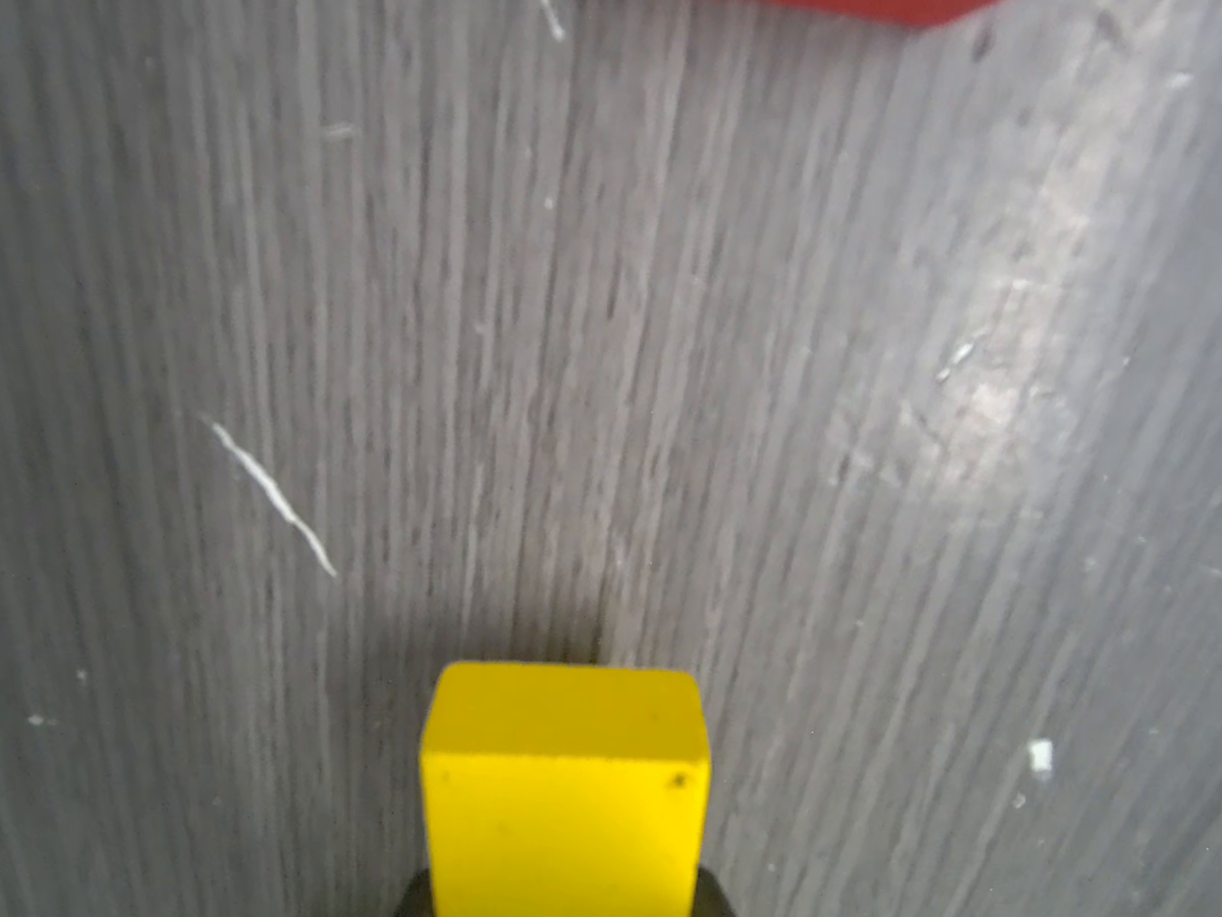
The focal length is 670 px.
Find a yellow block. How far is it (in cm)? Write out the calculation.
Location: (562, 754)
Endpoints: (433, 878), (693, 889)
Size in pixels = √((693 - 433)² + (889 - 878)²) = 260 px
Actual size ≈ 2.8 cm
Depth = focal length · actual size / size in pixels = 670 · 2.8 / 260 = 7.2 cm
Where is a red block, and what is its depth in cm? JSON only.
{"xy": [926, 7], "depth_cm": 5.9}
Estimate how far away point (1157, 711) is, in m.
0.096
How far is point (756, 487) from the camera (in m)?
0.084
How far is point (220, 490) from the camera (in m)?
0.086
